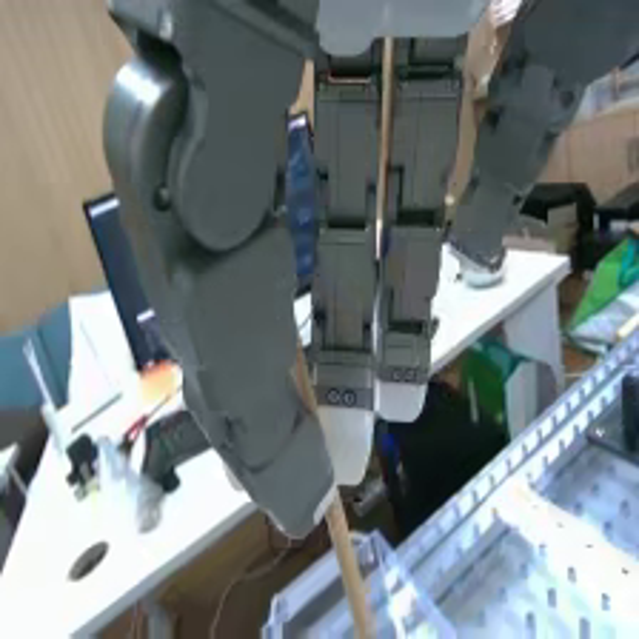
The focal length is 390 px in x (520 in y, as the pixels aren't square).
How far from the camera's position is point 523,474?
0.398 metres

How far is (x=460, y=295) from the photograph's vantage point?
91.1cm

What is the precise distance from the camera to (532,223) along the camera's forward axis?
246.3 cm

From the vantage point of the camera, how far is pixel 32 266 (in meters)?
2.196

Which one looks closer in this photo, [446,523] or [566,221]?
[446,523]

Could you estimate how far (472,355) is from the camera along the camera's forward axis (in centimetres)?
138.0

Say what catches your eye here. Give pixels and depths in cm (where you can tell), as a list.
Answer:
- chopstick (349, 566)
- container (303, 591): 30.8 cm

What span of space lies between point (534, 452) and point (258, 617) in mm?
1192

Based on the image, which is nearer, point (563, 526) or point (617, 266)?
point (563, 526)

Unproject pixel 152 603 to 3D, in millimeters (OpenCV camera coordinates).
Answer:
(-562, 708, 1275)

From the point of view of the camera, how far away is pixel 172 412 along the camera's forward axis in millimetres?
890

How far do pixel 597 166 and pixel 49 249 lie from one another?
3455 mm

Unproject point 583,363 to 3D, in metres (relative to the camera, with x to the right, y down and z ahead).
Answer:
(1.201, 0.160, 1.792)

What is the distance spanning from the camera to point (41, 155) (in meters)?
2.170

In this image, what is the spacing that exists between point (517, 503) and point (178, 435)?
0.645m

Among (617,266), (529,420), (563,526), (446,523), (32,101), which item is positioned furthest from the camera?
(32,101)

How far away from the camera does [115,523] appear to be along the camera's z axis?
545 mm

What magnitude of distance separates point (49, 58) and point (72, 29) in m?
0.175
